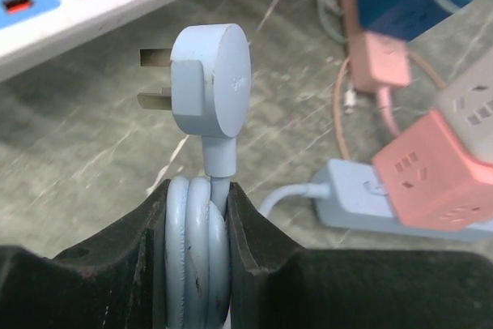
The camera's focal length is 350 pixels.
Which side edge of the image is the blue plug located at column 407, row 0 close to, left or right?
Right.
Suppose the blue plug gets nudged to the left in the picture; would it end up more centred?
Yes.
